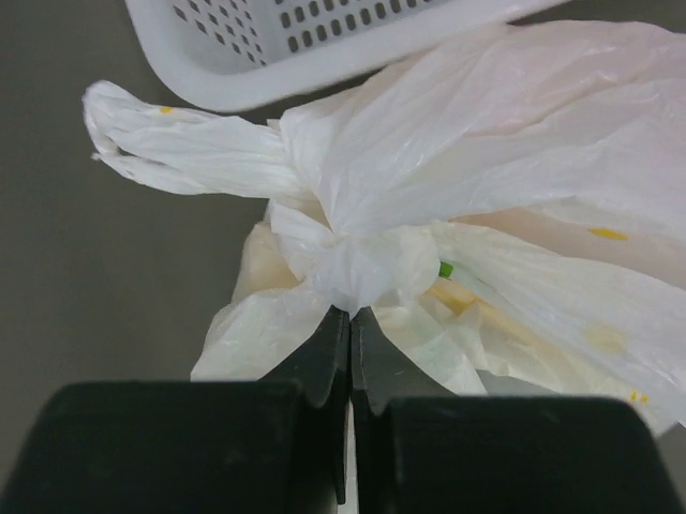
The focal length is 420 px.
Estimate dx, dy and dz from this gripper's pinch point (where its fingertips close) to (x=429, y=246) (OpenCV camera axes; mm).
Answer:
(31, -23, 18)

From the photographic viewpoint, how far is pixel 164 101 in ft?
0.91

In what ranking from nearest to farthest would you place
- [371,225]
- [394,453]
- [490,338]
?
[394,453], [371,225], [490,338]

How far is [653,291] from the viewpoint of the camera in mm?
147

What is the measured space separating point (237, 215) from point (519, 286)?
181 mm

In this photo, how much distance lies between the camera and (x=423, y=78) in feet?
0.50

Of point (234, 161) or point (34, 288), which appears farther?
point (34, 288)

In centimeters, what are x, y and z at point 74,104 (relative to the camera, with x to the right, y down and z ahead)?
(-19.0, -10.6, 28.7)

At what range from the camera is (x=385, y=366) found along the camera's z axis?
91 mm

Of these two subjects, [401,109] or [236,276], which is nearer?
[401,109]

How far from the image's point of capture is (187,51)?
0.17 meters

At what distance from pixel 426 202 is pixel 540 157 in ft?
0.14

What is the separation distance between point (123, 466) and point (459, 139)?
145 millimetres

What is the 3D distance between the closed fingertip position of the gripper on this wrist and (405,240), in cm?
3.5

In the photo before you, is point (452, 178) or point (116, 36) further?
point (116, 36)

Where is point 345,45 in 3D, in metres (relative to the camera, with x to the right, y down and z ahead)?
(-0.001, -0.081, 0.159)

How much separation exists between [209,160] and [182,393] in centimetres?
14.1

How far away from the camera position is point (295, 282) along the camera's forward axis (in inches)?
6.24

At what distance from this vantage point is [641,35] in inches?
6.22

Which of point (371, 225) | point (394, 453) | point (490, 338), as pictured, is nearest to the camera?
point (394, 453)

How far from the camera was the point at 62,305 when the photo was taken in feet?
0.96

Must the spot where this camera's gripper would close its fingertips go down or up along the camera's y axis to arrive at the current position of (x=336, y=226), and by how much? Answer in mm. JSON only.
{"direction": "up", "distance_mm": 30}

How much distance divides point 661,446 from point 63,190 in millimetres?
421

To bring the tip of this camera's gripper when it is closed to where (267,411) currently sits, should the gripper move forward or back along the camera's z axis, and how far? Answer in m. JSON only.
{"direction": "back", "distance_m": 0.116}

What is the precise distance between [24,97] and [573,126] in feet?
1.14

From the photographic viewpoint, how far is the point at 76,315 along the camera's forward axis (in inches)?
11.45

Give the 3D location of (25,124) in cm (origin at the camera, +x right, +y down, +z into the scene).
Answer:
(-22.9, -9.4, 29.3)
